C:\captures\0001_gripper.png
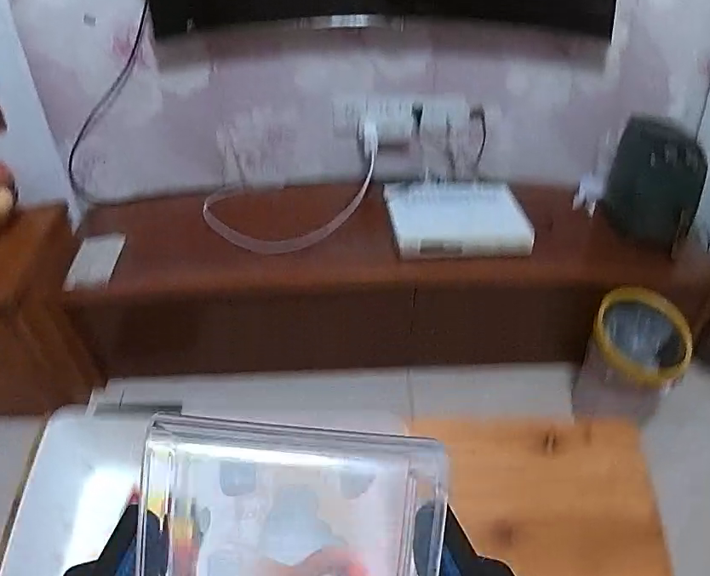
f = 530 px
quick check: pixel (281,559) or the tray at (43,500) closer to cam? Pixel (281,559)
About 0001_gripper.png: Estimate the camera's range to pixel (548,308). Approx. 121.1 centimetres
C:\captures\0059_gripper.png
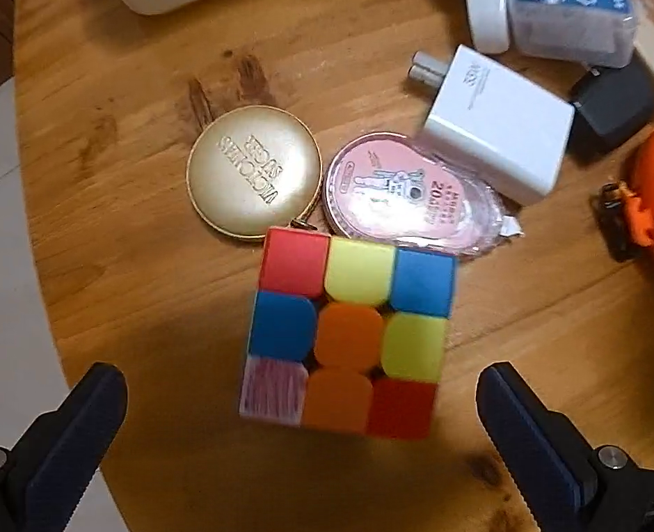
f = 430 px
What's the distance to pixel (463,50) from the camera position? Approx. 14.8 centimetres
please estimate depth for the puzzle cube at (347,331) Approx. 11.3 centimetres
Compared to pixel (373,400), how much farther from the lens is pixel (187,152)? Approx. 6.0 centimetres
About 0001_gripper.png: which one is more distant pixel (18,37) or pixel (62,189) Pixel (62,189)
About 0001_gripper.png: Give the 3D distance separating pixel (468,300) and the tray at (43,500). Approx. 98.9 centimetres
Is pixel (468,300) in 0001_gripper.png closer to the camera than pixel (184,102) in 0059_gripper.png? No
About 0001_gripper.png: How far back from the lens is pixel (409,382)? Approx. 135.1 centimetres
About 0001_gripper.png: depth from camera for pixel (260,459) Approx. 9.7 centimetres
